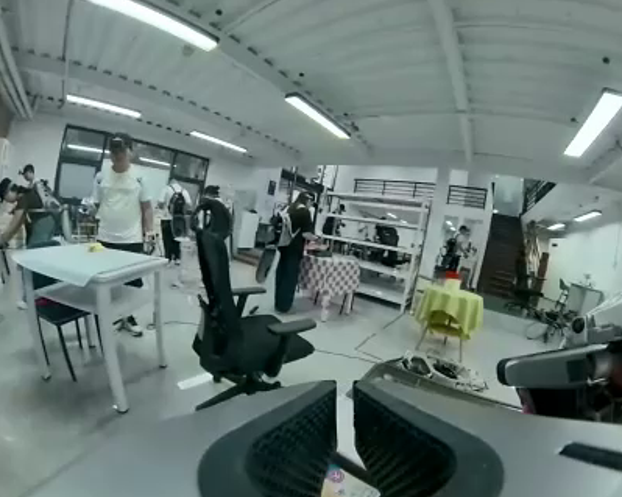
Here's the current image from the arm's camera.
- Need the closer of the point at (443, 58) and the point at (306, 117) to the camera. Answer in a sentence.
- Checking the point at (443, 58) against the point at (306, 117), the one with less depth is the point at (443, 58).
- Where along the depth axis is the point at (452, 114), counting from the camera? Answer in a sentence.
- From the viewpoint of this photo, the point at (452, 114) is 2.20 m away.
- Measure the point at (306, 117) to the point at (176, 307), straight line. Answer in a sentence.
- Measured point to point, the point at (306, 117) and the point at (176, 307) are 3.23 m apart.
